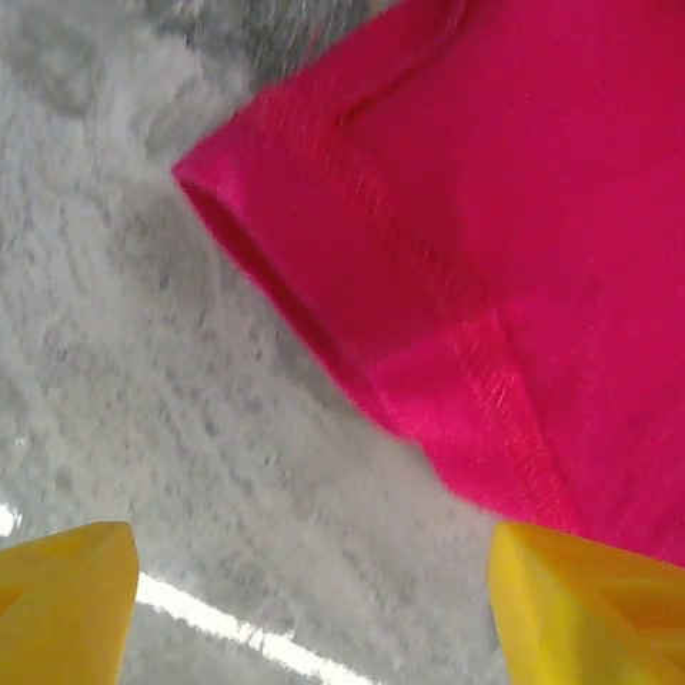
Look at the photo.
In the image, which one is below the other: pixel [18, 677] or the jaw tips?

pixel [18, 677]

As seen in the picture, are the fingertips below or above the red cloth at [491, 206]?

below

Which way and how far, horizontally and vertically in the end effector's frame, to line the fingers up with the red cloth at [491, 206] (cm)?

4.0 cm right; 4.6 cm up

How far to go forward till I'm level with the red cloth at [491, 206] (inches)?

2.2 in

